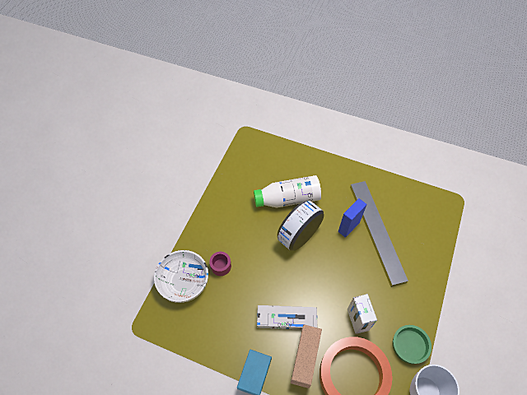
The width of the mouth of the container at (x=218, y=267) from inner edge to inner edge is 2.6 cm.
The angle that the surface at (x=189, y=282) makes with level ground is 1 degree.
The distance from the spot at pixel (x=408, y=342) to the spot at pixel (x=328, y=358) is 13.2 cm.
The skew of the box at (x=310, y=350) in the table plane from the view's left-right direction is 75 degrees.
